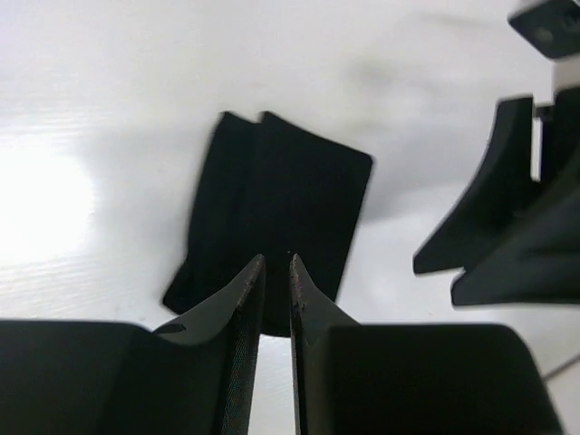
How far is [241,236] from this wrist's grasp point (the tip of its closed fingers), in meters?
0.177

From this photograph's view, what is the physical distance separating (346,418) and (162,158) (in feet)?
0.974

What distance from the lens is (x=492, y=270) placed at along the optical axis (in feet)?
0.550

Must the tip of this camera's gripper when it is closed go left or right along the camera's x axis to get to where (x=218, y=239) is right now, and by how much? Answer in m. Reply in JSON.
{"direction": "left", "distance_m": 0.057}

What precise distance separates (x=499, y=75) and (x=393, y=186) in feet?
0.799

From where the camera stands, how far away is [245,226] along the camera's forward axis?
323 millimetres

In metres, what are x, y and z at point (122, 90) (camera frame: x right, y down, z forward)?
(-0.131, -0.103, 0.277)

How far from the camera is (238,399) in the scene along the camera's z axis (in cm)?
8.1

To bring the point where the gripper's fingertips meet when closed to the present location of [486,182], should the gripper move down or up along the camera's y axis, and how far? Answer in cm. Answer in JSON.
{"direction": "up", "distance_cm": 3.9}

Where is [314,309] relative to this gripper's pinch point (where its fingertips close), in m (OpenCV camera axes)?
(0.012, 0.006, -0.060)

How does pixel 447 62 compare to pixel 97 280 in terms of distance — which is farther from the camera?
pixel 447 62

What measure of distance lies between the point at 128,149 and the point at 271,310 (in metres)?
0.192

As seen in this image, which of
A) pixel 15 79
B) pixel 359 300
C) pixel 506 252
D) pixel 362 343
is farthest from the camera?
pixel 359 300

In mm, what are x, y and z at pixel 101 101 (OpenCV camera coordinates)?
(-145, -92, 272)

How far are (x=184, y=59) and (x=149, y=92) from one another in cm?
4.2

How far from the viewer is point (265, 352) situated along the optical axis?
0.356m

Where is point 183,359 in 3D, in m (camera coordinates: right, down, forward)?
(-0.013, 0.018, 0.045)

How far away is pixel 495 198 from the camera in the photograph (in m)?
0.209

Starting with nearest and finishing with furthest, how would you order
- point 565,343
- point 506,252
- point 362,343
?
point 362,343 → point 506,252 → point 565,343

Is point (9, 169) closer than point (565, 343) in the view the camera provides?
Yes

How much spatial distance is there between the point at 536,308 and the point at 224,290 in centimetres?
65.5

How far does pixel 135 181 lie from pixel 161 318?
11.9 centimetres

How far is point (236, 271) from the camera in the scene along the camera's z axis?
321 millimetres

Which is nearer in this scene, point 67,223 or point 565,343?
point 67,223

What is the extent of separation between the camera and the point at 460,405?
0.096 feet

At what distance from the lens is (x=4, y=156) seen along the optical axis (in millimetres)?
249

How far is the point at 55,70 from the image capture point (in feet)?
0.842
